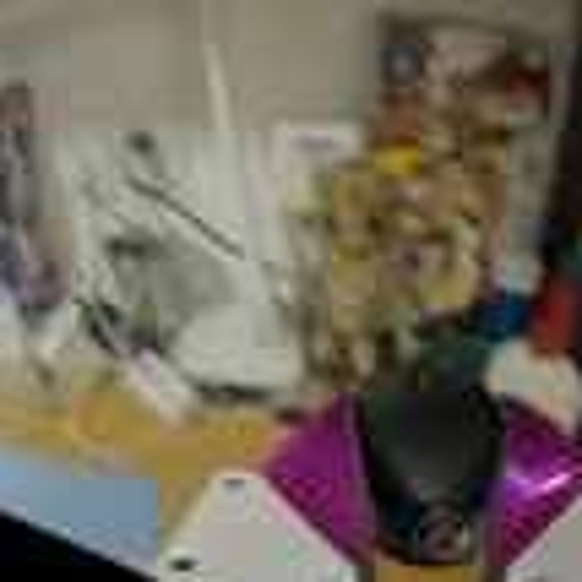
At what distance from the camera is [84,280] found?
23.86 inches

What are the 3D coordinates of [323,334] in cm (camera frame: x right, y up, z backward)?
(3.0, -4.2, -45.7)

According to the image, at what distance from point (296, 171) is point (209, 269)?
0.184 m

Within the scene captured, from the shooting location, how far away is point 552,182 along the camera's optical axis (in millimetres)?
473

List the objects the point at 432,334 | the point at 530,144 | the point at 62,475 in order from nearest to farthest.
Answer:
the point at 62,475
the point at 530,144
the point at 432,334

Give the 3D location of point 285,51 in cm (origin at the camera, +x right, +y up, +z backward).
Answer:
(-1.6, 24.4, -45.3)

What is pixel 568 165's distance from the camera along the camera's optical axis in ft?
1.519

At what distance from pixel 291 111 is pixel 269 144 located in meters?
0.043

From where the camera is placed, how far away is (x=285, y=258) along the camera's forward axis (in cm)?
57.5

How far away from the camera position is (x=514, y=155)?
428mm

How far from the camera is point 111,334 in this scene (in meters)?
0.443

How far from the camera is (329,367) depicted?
0.463 metres

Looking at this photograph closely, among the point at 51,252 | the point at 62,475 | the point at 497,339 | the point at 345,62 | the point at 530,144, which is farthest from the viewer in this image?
the point at 51,252

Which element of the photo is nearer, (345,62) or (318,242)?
(345,62)

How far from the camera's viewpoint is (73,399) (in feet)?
1.585

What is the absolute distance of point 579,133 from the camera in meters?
0.442

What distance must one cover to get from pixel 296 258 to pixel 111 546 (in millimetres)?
391

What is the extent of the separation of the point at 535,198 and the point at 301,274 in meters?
0.284

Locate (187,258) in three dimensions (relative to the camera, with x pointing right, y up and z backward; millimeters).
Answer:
(-129, 36, -578)

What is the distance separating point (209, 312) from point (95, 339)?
16.8cm

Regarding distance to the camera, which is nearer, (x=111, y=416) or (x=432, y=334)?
(x=111, y=416)

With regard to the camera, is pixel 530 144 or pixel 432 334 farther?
pixel 432 334

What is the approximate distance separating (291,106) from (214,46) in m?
0.130
